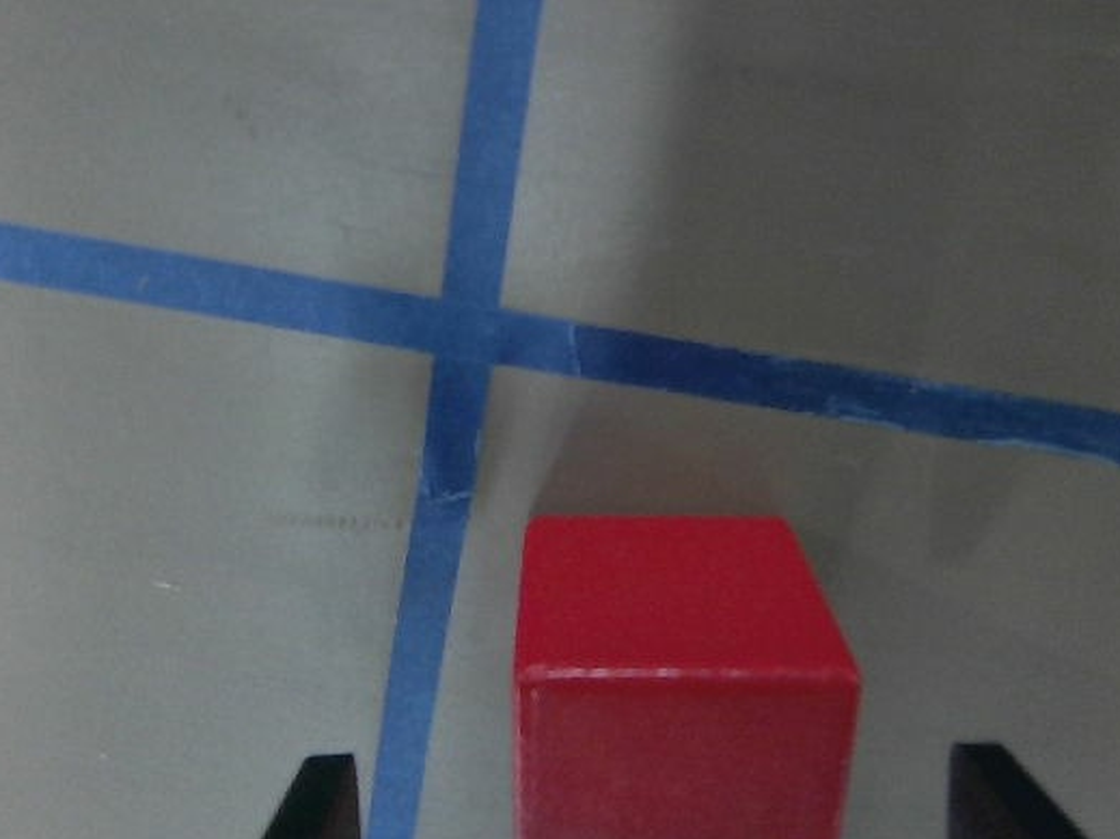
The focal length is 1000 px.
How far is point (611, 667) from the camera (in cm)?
14.4
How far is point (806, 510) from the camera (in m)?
0.189
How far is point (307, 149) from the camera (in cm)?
16.5
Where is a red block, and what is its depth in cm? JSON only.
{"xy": [689, 682], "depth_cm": 14.3}
